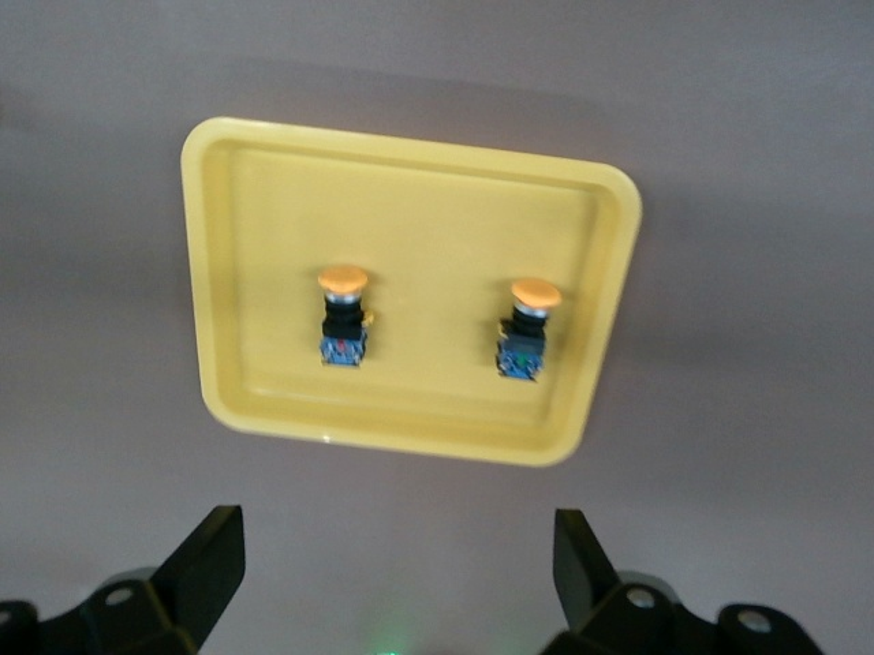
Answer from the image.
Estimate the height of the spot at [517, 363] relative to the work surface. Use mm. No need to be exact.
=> 27 millimetres
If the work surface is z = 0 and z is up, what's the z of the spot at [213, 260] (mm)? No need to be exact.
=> 17 millimetres
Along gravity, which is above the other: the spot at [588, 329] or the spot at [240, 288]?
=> The spot at [588, 329]
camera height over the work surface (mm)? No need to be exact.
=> 412 millimetres
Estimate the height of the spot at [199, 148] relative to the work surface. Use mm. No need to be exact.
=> 28 millimetres
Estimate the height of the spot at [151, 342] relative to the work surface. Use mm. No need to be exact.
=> 0 millimetres
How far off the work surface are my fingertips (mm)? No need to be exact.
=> 289 millimetres
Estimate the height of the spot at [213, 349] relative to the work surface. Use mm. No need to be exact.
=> 19 millimetres
